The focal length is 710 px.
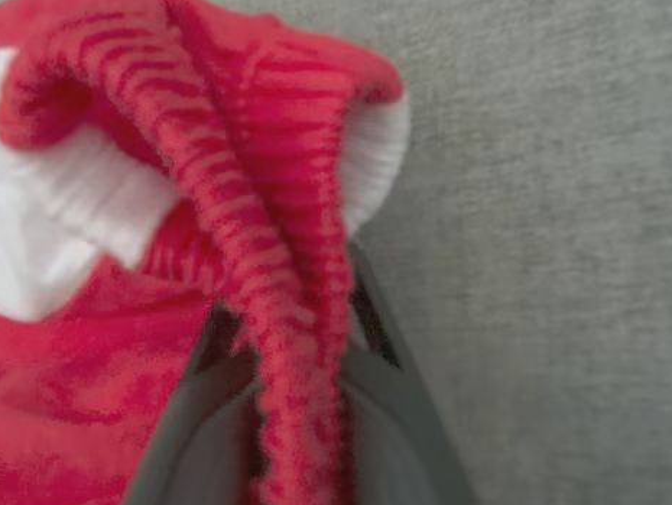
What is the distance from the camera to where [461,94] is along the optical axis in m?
0.115

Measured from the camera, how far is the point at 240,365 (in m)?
0.080

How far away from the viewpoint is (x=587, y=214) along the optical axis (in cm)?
10.4

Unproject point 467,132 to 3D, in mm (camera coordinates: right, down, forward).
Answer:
(20, -19, 114)

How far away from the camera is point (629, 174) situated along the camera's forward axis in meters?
0.102

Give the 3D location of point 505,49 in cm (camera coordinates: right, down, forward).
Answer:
(2.6, -3.2, 11.3)

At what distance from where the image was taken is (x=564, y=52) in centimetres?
10.8

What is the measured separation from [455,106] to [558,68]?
0.016 metres

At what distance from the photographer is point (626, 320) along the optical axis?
0.100m

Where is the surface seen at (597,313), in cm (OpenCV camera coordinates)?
(3.5, 0.8, 10.1)

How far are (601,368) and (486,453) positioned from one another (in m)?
0.020

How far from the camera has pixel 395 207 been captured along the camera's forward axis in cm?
11.8

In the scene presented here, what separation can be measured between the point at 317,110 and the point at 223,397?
36mm

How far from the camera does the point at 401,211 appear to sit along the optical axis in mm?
117

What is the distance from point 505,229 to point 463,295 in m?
0.012

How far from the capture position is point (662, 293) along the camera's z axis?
0.098 m
